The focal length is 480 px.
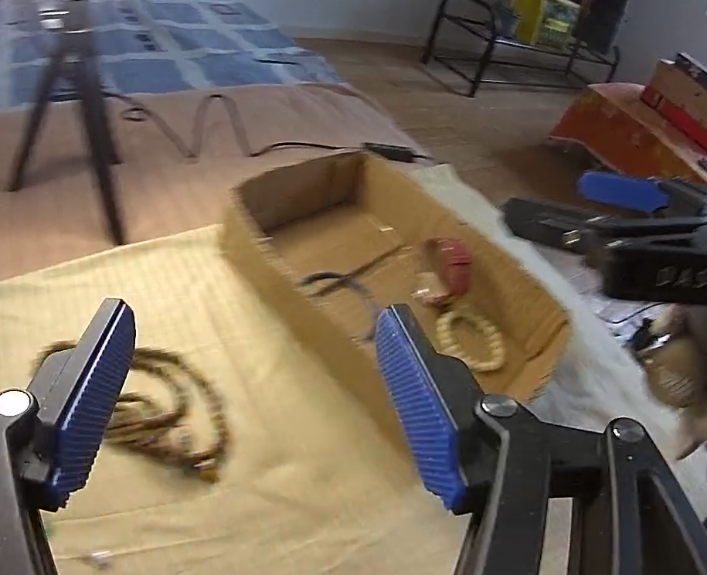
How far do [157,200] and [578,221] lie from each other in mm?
363

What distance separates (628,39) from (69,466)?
3.37m

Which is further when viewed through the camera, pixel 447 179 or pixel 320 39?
pixel 320 39

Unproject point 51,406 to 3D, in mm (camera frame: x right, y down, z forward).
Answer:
(-51, 24, 71)

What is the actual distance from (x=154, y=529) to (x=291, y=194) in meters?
0.29

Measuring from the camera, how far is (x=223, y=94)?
0.57m

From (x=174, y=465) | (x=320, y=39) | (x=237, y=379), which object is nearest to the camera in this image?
(x=174, y=465)

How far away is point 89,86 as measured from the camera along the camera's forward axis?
0.29m

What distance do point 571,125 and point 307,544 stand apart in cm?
170.8

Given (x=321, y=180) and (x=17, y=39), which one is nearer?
(x=321, y=180)

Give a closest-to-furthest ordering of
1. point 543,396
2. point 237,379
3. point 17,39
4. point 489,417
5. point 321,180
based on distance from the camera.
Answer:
point 489,417 → point 237,379 → point 543,396 → point 321,180 → point 17,39

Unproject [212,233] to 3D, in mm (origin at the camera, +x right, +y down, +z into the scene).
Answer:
(-120, -45, 392)

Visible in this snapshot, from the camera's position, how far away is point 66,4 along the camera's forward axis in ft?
0.80

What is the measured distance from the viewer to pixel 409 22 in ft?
6.63

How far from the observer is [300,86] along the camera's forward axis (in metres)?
0.65

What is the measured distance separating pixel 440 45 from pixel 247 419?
2293 mm

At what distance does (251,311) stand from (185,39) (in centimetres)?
61.0

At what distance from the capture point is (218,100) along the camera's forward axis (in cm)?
55.7

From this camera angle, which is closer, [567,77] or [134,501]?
[134,501]

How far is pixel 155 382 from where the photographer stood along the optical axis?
288 millimetres

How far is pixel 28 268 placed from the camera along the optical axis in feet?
1.00

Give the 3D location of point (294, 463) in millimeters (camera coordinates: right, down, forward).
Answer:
(-32, 112, 286)

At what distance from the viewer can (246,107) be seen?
1.849 ft
